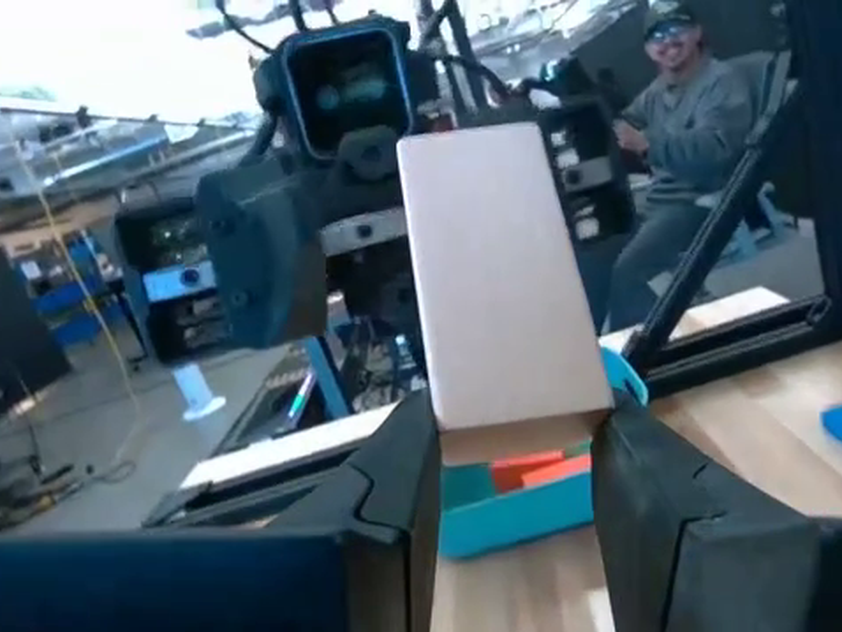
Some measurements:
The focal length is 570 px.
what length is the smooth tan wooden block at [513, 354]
0.06 m
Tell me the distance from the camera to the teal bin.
0.40 m
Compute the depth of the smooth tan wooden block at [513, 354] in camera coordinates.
0.10 m
